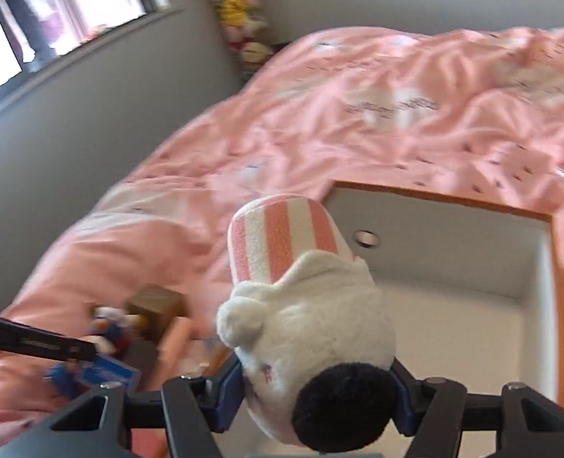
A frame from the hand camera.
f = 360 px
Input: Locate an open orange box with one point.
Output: (557,313)
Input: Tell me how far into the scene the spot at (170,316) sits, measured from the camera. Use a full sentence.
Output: The spot at (170,316) sits 43.0 cm from the camera.
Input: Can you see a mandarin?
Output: No.
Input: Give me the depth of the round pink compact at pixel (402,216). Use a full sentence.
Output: The camera can't see the round pink compact from here.
